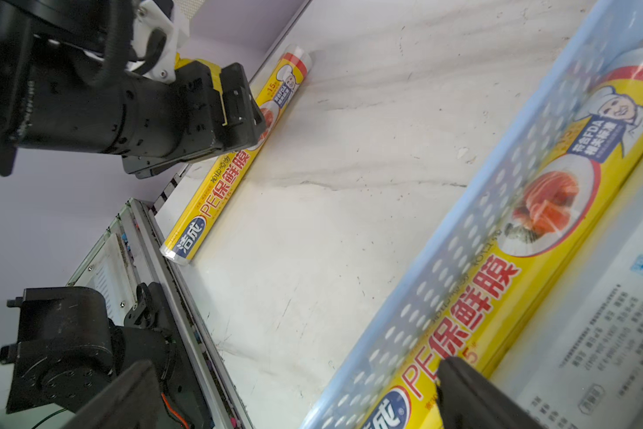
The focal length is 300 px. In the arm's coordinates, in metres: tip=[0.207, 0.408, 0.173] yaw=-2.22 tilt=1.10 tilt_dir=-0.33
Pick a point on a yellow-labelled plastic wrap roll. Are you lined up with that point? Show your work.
Yellow-labelled plastic wrap roll: at (488, 306)
Going straight down, the gripper lands at: (397, 388)
Gap right in the image ≈ 0.059 m
Gap up in the image ≈ 0.038 m
Image right, in the arm's axes = (cos(yaw), sin(yaw)) = (cos(-2.22), sin(-2.22)) = (-0.605, -0.797)
Image up, in the arm's axes = (-sin(yaw), cos(yaw)) = (0.797, -0.605)
Move = gap right × image right + gap up × image up = 0.059 × (-0.605, -0.797) + 0.038 × (0.797, -0.605) = (-0.005, -0.070) m
Target = tip + move = (0.207, 0.408) + (-0.005, -0.070) = (0.202, 0.338) m
Distance to move = √((-0.005)² + (-0.070)²) = 0.070 m
Lined up (within 0.02 m)? 0.070 ≥ 0.02, so no
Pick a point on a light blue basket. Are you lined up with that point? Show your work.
Light blue basket: at (634, 1)
Going straight down, the gripper lands at: (397, 388)
Gap right in the image ≈ 0.173 m
Gap up in the image ≈ 0.173 m
Image right, in the arm's axes = (cos(yaw), sin(yaw)) = (cos(-2.22), sin(-2.22)) = (-0.605, -0.797)
Image up, in the arm's axes = (-sin(yaw), cos(yaw)) = (0.797, -0.605)
Move = gap right × image right + gap up × image up = 0.173 × (-0.605, -0.797) + 0.173 × (0.797, -0.605) = (0.033, -0.243) m
Target = tip + move = (0.207, 0.408) + (0.033, -0.243) = (0.240, 0.165) m
Distance to move = √(0.033² + (-0.243)²) = 0.245 m
Lined up (within 0.02 m)? 0.245 ≥ 0.02, so no
